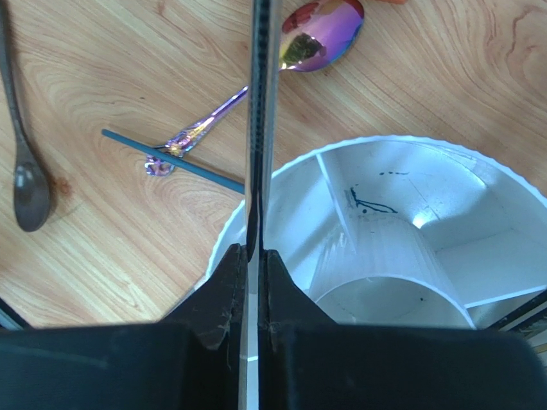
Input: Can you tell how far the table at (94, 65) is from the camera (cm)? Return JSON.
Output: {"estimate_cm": 27}
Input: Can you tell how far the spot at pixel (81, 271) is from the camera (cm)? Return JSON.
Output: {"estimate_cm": 30}
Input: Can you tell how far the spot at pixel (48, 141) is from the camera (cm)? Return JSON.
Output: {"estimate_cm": 29}
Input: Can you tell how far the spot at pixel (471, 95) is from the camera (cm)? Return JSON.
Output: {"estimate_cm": 23}
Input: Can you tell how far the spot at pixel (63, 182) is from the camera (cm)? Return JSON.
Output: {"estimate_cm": 29}
